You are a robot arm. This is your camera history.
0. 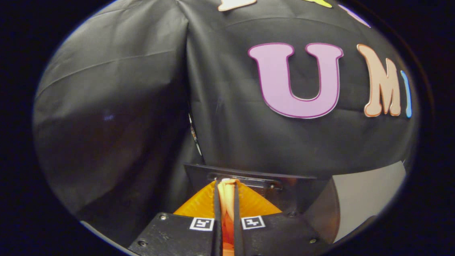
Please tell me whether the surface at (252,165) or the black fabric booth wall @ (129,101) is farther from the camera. The surface at (252,165) is deeper.
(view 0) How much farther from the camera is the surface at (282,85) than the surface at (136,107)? By about 101 mm.
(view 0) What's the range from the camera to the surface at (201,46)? About 376 mm.
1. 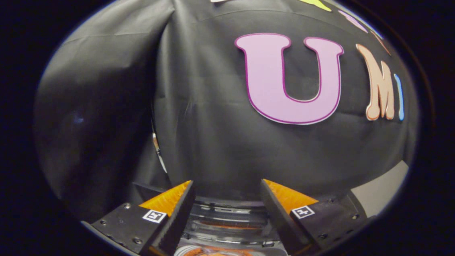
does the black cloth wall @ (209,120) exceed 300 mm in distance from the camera Yep.
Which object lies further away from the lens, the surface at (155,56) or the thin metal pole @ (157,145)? The thin metal pole @ (157,145), I'd say.
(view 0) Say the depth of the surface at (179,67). Roughly 365 mm.
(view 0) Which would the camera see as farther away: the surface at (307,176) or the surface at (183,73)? It's the surface at (183,73).
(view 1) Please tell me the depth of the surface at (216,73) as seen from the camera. That's 346 mm.
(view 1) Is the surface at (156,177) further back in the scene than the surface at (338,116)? Yep.
